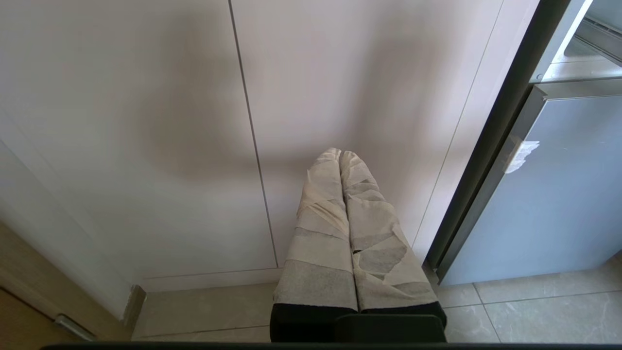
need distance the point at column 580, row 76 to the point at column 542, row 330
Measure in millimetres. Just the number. 797
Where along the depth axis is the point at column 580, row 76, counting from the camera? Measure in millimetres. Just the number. 547
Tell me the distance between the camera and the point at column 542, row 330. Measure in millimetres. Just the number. 955
